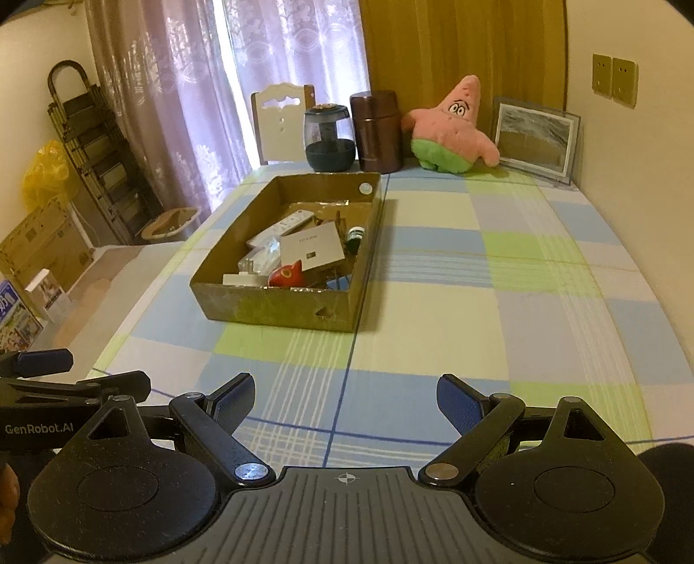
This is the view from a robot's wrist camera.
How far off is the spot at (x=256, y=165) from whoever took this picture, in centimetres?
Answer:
About 167.7 cm.
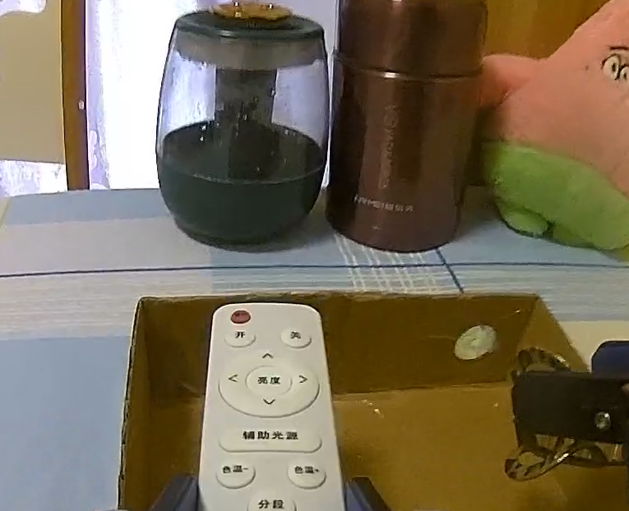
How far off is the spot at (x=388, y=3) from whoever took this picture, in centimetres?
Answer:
About 38.8 cm.
